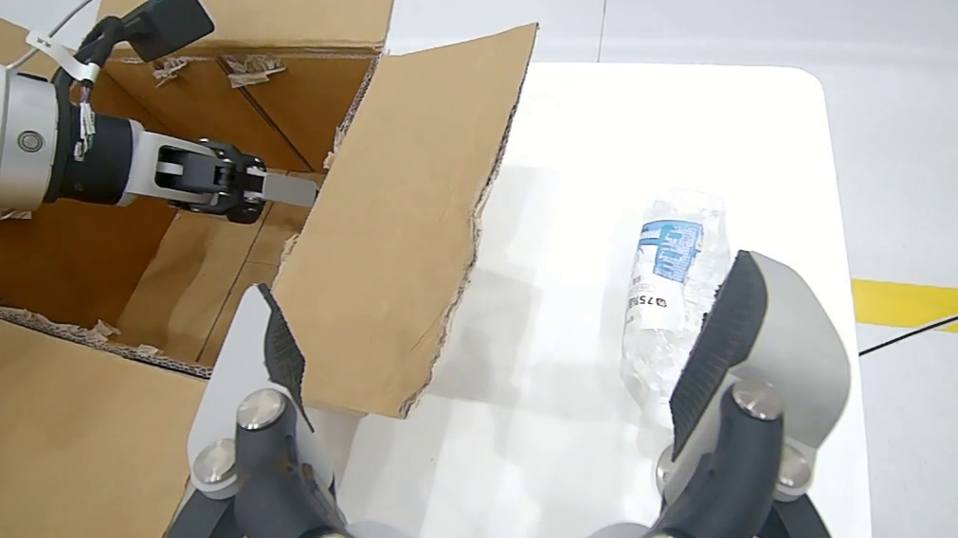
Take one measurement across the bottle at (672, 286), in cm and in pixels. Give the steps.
Physical span ≈ 16.8 cm
Edge pixels: (635, 399), (704, 192)
Span in pixels = sqrt((704 - 635)^2 + (399 - 192)^2) = 218 px
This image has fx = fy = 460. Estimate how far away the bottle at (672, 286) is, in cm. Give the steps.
Distance = focal length * physical span / span in pixels = 460 * 16.8 / 218 = 35.4 cm
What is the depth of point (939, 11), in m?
1.298
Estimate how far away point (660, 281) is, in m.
0.339
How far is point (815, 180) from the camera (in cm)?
41.1
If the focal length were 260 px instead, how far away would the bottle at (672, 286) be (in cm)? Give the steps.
Distance = focal length * physical span / span in pixels = 260 * 16.8 / 218 = 20.0 cm
